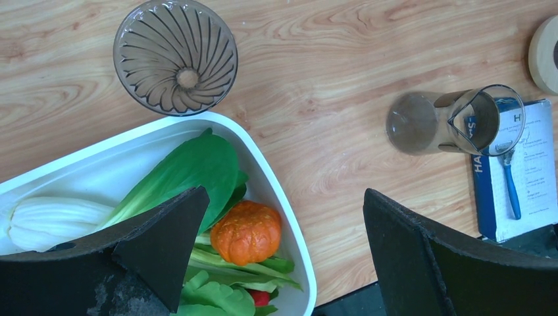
Looking through the camera, the small orange pumpkin is about 0.295 meters away.
Going straight from the white tray located at x=95, y=174 to the small orange pumpkin located at x=247, y=232 covers 0.188 meters.
The small orange pumpkin has a width of 0.075 meters.
